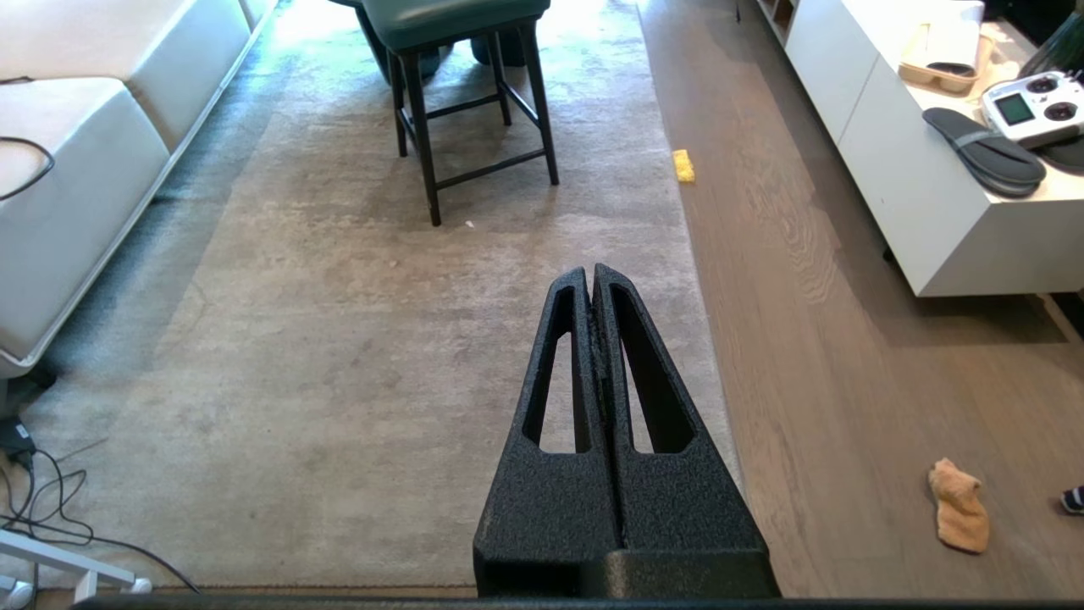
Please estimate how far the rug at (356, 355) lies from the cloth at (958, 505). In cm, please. 135.4cm
